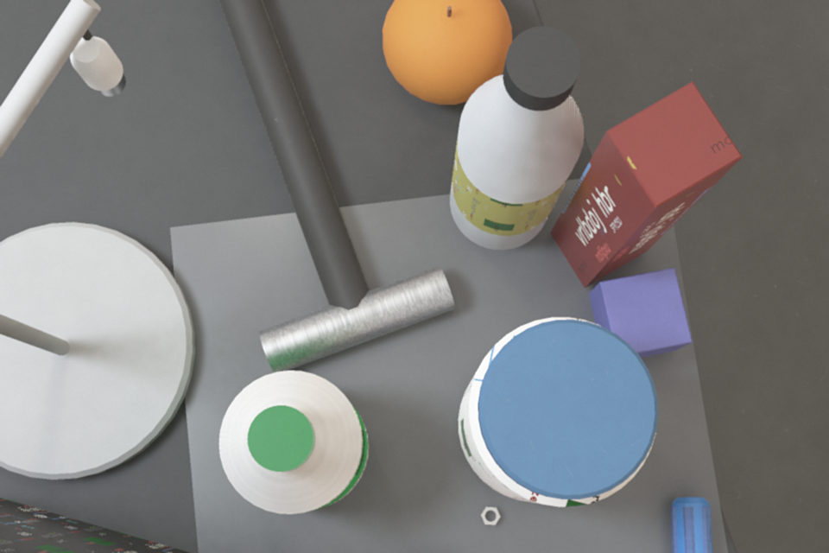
Question: Estimate the camera's range to the bottle near column 293, row 443. Give it in centimetres.
Answer: 52.1

Question: How far is the jar near column 559, row 414 from the spot at pixel column 256, row 419? Give it in centimetres.
Answer: 13.7

Question: How far does the camera sit from the spot at pixel column 313, row 235? Give it in centimetres.
Answer: 65.9

Question: For this image, is the jar near column 559, row 414 less than 75 centimeters away from the camera? Answer yes or no.
Answer: yes

